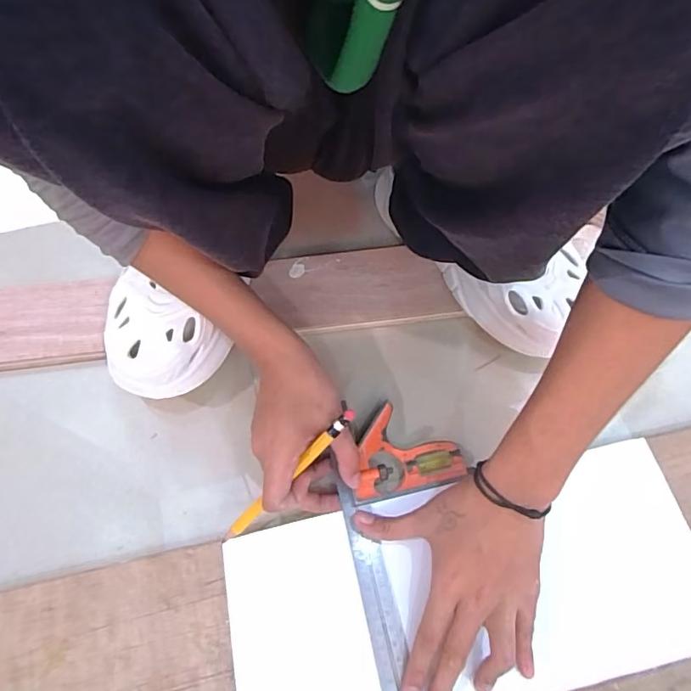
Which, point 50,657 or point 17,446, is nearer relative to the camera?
point 50,657

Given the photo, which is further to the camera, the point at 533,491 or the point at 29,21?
the point at 533,491

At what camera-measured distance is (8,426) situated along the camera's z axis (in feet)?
1.547

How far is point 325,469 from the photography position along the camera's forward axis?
0.424m

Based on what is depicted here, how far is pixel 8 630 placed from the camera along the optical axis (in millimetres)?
382

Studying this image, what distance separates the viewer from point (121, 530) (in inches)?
16.62

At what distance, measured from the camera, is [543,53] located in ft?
0.475

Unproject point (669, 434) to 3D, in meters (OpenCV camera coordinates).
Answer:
(0.283, 0.077, 0.438)

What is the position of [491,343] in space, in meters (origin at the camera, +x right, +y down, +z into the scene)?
(0.143, -0.002, 0.489)

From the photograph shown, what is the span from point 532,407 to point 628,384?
5.7cm

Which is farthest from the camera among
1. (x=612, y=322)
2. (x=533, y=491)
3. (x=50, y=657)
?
(x=50, y=657)

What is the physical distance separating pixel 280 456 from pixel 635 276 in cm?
25.6

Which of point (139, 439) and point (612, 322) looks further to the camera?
point (139, 439)

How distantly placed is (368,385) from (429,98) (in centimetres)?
29.8

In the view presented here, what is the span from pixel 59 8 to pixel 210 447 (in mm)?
379

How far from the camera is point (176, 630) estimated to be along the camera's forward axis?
14.94 inches

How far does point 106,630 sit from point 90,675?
2.9 cm

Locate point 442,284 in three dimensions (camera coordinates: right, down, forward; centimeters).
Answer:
(9.6, -6.0, 49.8)

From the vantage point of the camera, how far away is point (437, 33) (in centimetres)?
17.9

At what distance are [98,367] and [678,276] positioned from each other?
0.471 metres

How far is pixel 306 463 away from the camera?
0.384 metres

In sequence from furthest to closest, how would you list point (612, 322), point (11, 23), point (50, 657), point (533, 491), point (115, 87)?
point (50, 657)
point (533, 491)
point (612, 322)
point (115, 87)
point (11, 23)

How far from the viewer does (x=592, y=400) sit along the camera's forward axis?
0.992 feet
